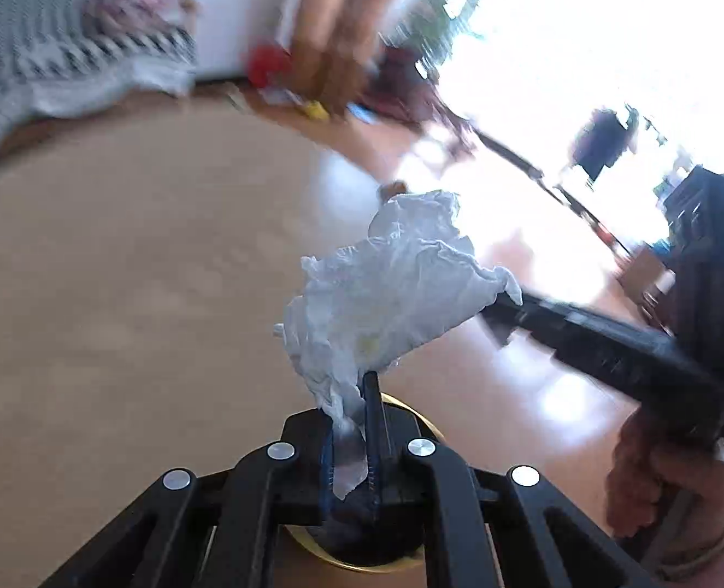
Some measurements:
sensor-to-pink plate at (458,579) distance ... Can't see any pink plate
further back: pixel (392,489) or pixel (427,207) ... Pixel (427,207)
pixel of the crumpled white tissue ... (388,286)
